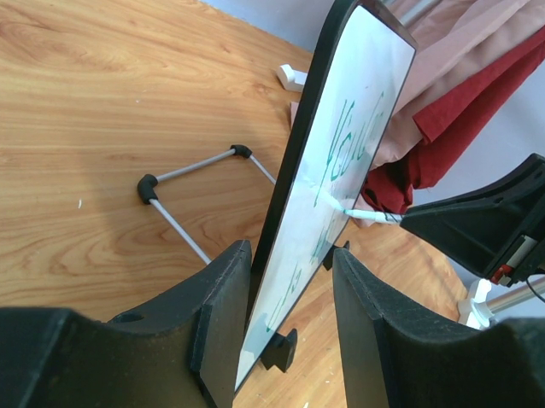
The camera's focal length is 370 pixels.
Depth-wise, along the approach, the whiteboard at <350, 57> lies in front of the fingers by 0.040 m.
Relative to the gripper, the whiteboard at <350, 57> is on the right.
